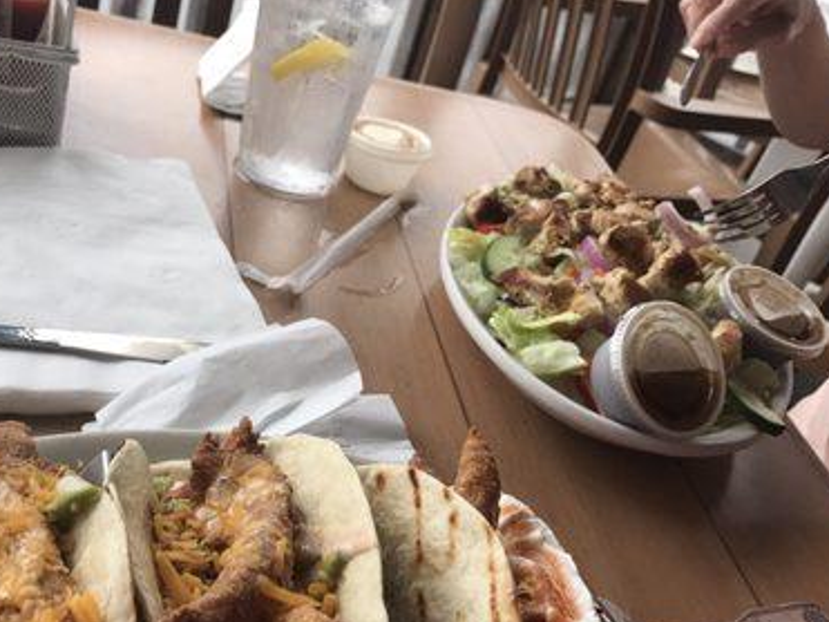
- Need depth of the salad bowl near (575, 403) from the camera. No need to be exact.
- 66 cm
